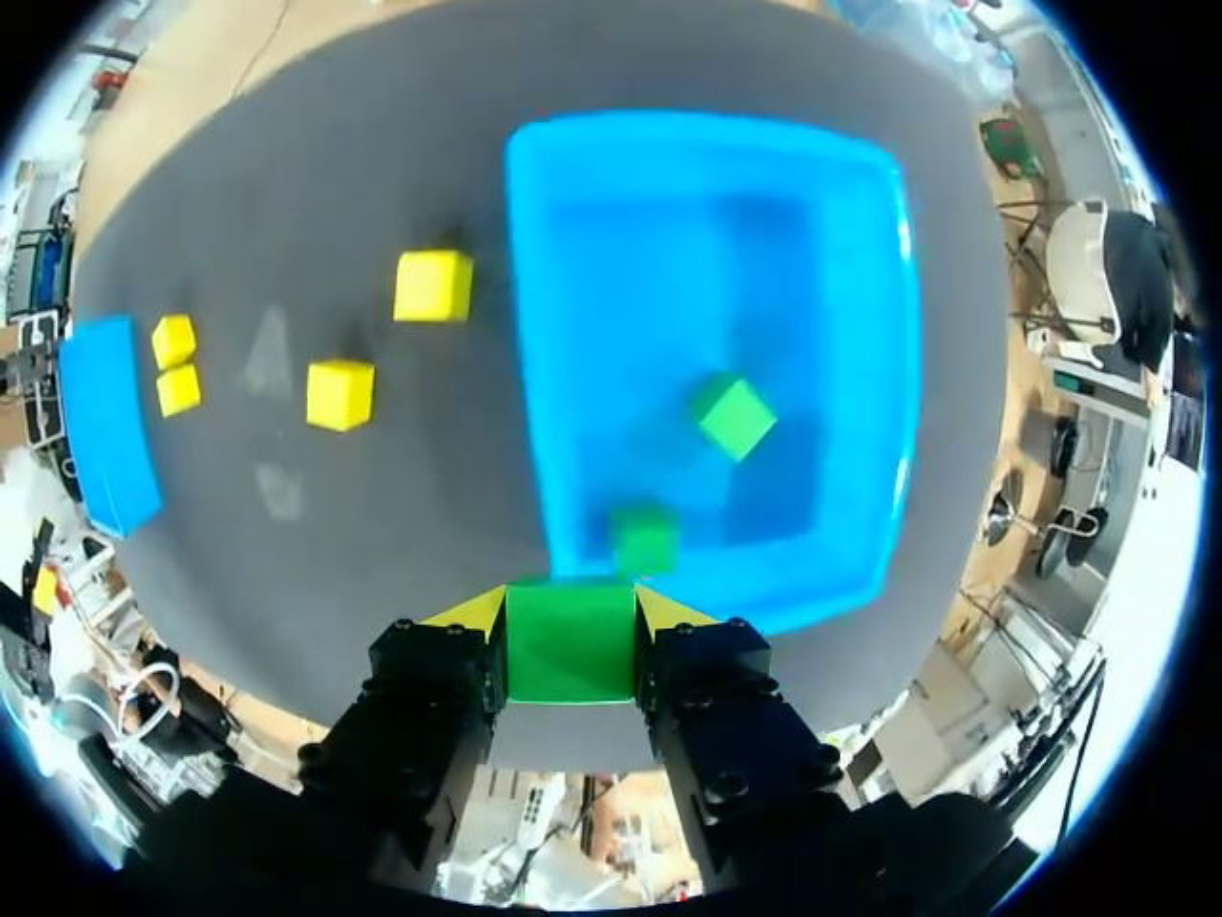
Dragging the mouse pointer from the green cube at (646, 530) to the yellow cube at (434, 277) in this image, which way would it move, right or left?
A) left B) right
A)

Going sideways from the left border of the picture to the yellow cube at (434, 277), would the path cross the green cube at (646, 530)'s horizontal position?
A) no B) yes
A)

